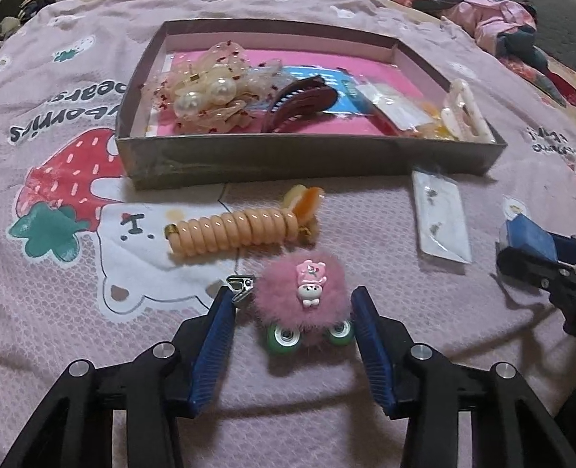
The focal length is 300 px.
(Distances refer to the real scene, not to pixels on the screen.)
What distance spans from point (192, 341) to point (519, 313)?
18.7cm

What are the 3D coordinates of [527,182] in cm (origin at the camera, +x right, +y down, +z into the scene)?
(25.0, -5.2, 23.2)

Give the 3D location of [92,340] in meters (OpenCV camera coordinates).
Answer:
(-0.087, 0.048, 0.105)

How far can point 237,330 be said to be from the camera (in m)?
0.12

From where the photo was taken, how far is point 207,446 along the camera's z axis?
0.302 ft

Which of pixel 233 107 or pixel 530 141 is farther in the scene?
pixel 530 141

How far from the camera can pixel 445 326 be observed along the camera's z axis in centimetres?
13.5

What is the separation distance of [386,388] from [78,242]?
0.509ft

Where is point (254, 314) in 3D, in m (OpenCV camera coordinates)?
(-0.015, 0.036, 0.127)

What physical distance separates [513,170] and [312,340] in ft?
0.93

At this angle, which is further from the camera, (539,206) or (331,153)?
(539,206)

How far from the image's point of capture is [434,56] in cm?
38.3

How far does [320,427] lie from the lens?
10.4 centimetres

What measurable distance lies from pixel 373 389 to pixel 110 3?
74.1 centimetres

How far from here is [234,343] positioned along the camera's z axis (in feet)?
0.39

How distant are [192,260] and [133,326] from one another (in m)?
0.04

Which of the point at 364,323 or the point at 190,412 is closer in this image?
the point at 190,412

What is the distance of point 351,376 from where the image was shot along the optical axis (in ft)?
0.38

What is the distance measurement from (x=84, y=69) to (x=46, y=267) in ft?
0.77

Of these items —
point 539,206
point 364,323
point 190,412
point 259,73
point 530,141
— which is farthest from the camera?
point 530,141

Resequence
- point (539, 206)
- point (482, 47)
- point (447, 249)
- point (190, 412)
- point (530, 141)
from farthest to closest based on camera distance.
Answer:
point (482, 47), point (530, 141), point (539, 206), point (447, 249), point (190, 412)

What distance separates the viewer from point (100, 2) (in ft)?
1.31

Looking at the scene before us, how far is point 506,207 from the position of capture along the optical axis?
0.671 feet
